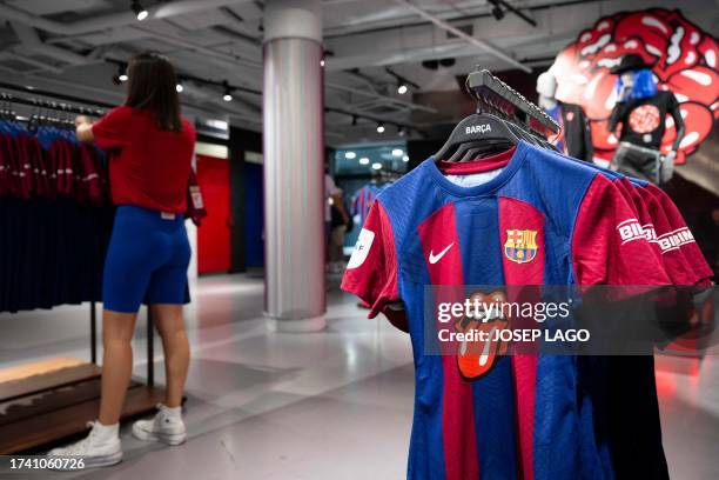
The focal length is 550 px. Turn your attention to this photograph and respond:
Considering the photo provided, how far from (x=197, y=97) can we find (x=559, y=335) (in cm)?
917

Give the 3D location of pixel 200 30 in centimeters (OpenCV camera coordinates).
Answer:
(-200, -263, 692)

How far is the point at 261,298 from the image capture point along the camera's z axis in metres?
7.66

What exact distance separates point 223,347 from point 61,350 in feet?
4.14

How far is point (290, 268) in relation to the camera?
5.14 m

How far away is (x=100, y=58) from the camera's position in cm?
721

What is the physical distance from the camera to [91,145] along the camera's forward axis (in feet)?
9.02

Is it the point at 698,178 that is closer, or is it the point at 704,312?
the point at 704,312

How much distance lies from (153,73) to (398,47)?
5.37m

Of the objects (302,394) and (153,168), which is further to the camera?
(302,394)

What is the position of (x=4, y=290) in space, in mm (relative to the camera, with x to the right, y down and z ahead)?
(-1669, 234, 2592)

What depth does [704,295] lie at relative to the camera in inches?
43.3

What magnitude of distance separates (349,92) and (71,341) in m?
7.38

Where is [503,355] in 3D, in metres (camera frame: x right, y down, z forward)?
(0.30, 0.24, 1.13)

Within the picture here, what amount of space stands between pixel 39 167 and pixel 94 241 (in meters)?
0.50

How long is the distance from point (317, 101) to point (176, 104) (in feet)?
9.85

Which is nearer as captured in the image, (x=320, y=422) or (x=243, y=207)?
(x=320, y=422)

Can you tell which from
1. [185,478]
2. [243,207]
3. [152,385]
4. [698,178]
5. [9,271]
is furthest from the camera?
[243,207]

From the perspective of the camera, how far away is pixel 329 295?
7977 millimetres

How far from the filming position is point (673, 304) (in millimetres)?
1045

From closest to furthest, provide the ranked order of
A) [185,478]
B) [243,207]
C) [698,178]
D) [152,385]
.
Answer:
[185,478]
[152,385]
[698,178]
[243,207]

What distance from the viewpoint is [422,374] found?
1.17 meters

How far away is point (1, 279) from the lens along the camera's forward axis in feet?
8.50
